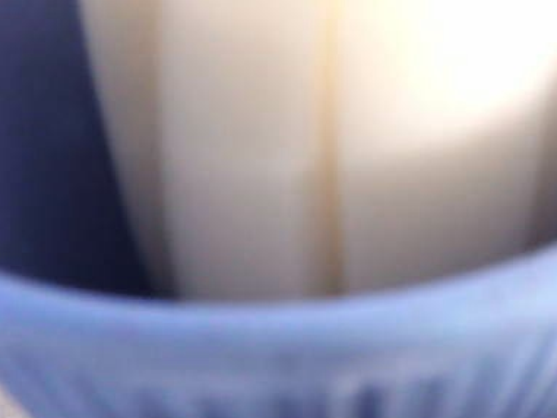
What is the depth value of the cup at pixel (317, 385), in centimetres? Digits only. 5.2
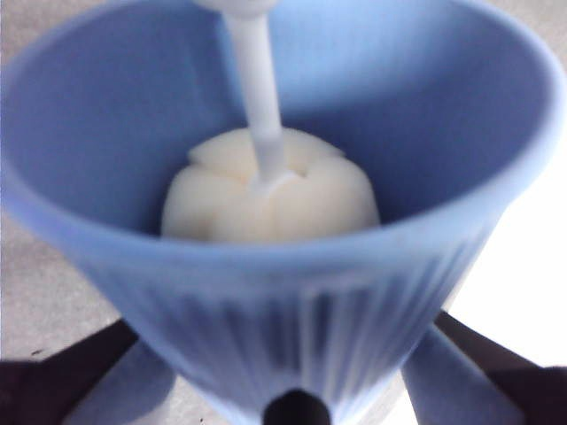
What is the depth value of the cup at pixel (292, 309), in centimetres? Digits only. 5.4
